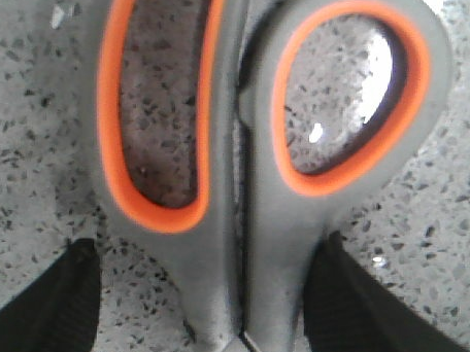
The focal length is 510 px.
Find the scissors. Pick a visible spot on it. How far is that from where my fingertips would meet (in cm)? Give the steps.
Where the fingertips would meet: at (205, 277), depth ≈ 11.6 cm
Scissors: at (243, 339), depth ≈ 12.7 cm
Ahead = object depth − fingertip depth = 12.7 − 11.6 = 1.1 cm
Right of the fingertips ≈ 1.0 cm
Down from the fingertips ≈ 1.8 cm
Straight-line distance = √(ahead² + right² + down²) = √(1.1² + 1.0² + 1.8²) = 2.3 cm
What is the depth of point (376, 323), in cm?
8.1
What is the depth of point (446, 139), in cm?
11.8
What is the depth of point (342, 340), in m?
0.094
